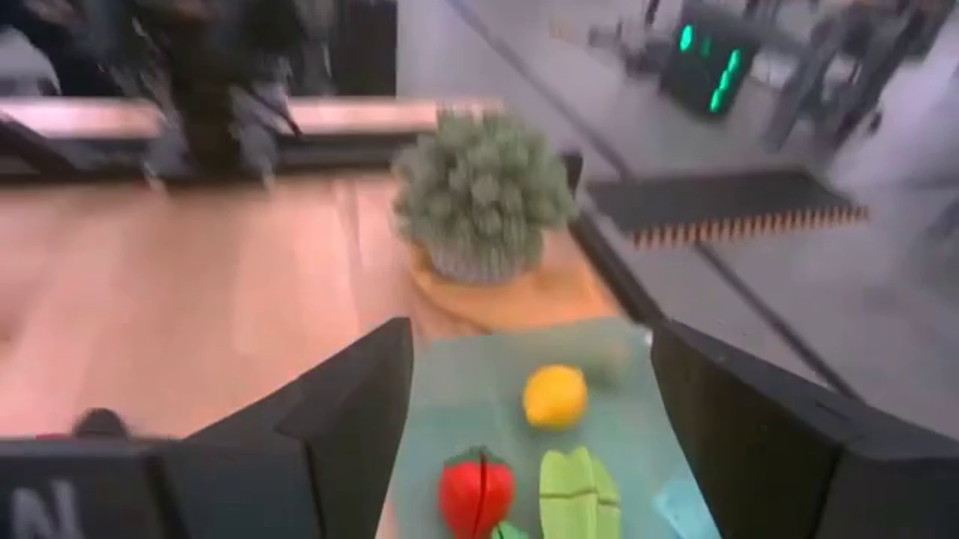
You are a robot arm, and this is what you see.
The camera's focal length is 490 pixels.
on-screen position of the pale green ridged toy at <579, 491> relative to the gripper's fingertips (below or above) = below
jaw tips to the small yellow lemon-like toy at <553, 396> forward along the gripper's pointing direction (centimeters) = 18.2
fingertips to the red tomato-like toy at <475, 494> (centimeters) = 20.0
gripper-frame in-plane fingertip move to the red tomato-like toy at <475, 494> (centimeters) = left 1.3 / down 16.3
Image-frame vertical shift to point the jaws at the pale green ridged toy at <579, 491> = down
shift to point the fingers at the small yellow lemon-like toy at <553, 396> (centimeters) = right 4.0 / down 14.4
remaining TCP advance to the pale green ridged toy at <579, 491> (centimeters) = 12.0
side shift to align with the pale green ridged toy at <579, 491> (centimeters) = right 4.8
